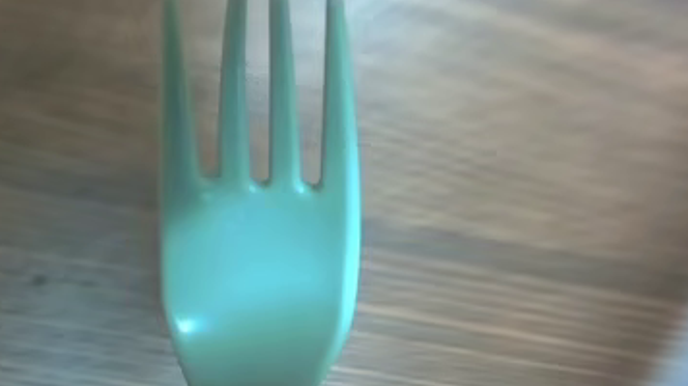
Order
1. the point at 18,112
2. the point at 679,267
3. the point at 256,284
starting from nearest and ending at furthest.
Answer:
the point at 256,284, the point at 18,112, the point at 679,267

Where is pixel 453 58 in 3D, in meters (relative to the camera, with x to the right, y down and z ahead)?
(0.028, -0.036, 0.176)

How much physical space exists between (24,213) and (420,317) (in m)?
0.123

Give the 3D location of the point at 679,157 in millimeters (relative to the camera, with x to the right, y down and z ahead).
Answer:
(98, -10, 201)

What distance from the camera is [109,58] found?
0.156m

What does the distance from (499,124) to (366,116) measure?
0.126 feet

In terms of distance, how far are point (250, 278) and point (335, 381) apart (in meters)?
0.119

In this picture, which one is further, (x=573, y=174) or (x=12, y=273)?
(x=573, y=174)

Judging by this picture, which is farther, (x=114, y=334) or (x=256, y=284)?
(x=114, y=334)

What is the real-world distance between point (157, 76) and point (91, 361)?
0.295 ft

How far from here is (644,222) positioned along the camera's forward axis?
0.677 ft

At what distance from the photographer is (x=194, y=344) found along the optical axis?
92 millimetres

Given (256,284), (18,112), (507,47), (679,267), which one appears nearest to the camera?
(256,284)

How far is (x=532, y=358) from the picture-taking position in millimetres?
215

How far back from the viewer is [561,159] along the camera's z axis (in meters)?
0.193

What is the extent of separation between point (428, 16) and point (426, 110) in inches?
0.99

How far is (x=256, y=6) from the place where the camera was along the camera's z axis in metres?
0.160

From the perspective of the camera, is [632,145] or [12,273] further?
[632,145]

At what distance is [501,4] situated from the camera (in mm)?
174

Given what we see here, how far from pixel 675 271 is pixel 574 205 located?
0.146ft

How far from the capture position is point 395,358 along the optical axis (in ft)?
0.670

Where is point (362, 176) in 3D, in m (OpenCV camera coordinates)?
(0.004, -0.005, 0.181)

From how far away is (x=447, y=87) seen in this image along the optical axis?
17.8 cm
